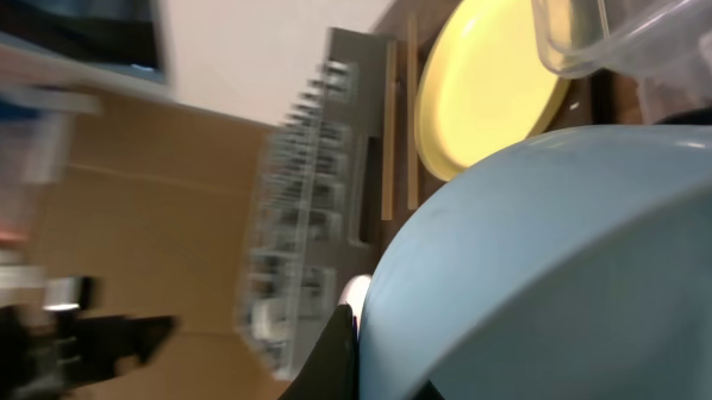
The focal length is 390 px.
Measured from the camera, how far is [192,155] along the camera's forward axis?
1.065 meters

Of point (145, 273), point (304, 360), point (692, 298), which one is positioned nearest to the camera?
point (692, 298)

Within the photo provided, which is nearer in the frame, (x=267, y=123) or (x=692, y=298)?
(x=692, y=298)

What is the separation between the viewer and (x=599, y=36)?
0.479 feet

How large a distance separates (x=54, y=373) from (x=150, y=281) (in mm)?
605

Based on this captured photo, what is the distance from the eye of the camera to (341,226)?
19.31 inches

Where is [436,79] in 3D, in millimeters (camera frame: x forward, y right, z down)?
(399, 84, -126)

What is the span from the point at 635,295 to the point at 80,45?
1.095 m

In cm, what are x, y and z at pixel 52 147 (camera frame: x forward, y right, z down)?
(93.5, -73.7, -12.9)

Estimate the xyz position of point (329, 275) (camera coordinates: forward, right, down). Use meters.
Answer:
(0.476, -0.032, 0.093)

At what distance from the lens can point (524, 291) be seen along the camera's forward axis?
54 millimetres

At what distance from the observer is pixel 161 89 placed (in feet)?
3.309

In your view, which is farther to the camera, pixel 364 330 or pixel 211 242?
pixel 211 242

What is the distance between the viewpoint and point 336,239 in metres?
0.486

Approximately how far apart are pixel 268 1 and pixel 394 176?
1.310 ft

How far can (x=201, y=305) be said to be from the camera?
1.018 meters

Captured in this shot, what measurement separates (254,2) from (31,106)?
68.1cm

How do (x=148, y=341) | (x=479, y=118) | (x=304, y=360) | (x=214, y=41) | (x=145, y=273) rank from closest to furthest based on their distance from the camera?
(x=479, y=118) → (x=304, y=360) → (x=148, y=341) → (x=214, y=41) → (x=145, y=273)

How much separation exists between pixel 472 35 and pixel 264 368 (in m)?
0.976

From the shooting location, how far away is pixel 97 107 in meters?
0.985

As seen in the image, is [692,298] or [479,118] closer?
[692,298]

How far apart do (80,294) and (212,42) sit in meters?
0.540

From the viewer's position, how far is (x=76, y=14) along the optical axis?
767mm
